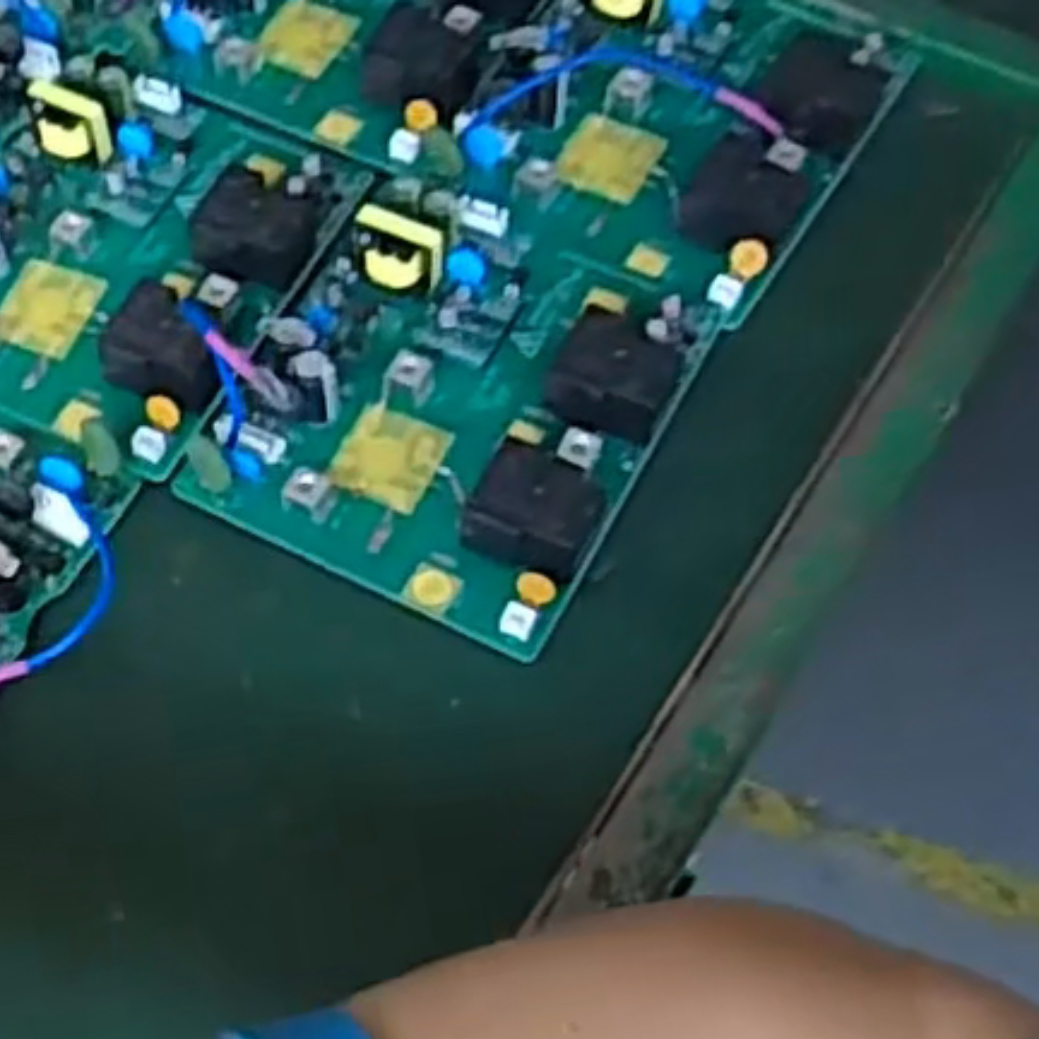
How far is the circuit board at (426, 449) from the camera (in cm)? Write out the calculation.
Edge pixels: (652, 244), (446, 627)
True span ≈ 12.5 cm
Span in the image = √((652 − 446)² + (627 − 244)²) = 435 px
Focal length ≈ 1450 px
Depth = focal length × true span / span in the image = 1450 × 12.5 / 435 = 41.7 cm
